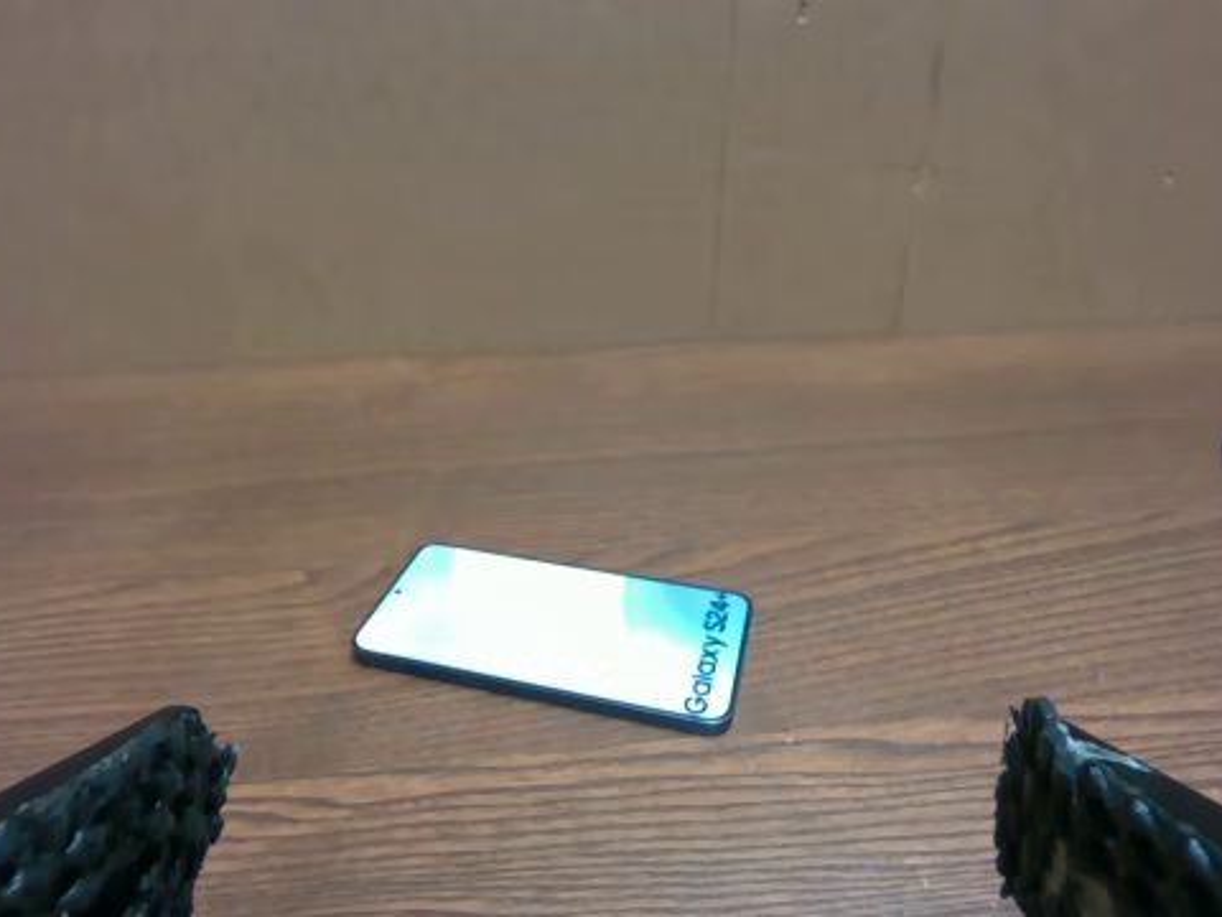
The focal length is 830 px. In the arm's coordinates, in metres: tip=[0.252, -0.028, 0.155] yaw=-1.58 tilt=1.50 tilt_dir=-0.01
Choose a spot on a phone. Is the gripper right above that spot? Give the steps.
Phone: at (556, 635)
Spot straight below the gripper: below the picture
Offset right in the picture ≈ -0.026 m
Offset up in the picture ≈ 0.196 m
Picture right, in the arm's axes = (cos(yaw), sin(yaw)) = (cos(-1.58), sin(-1.58)) = (-0.009, -1.000)
Picture up, in the arm's axes = (-sin(yaw), cos(yaw)) = (1.000, -0.009)
Move = offset right × picture right + offset up × picture up = -0.026 × (-0.009, -1.000) + 0.196 × (1.000, -0.009) = (0.196, 0.024) m
Goal = tip + move = (0.252, -0.028) + (0.196, 0.024) = (0.448, -0.004) m
Length of the move = √(0.196² + 0.024²) = 0.197 m
Lined up (within 0.02 m)? 0.197 ≥ 0.02, so no
